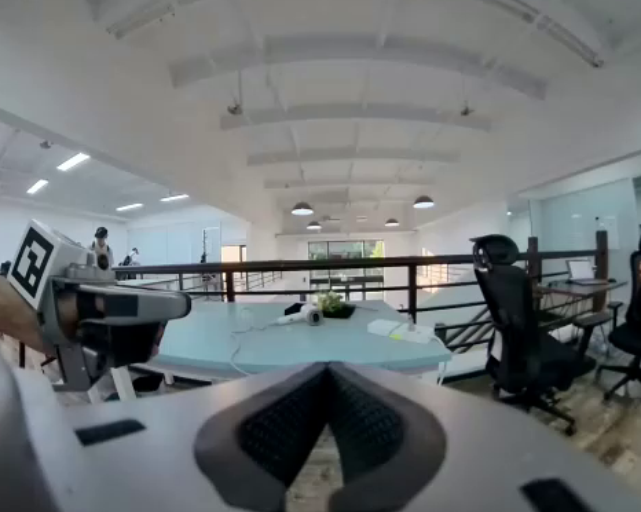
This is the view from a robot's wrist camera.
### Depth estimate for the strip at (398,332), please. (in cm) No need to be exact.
about 66 cm

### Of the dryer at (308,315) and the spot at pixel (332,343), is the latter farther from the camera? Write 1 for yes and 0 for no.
0

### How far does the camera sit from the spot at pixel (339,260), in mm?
about 1505 mm

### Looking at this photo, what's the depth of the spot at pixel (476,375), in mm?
about 1328 mm

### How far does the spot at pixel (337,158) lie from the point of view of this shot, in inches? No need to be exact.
about 188 in

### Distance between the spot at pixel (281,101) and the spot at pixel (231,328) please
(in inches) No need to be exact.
about 150 in

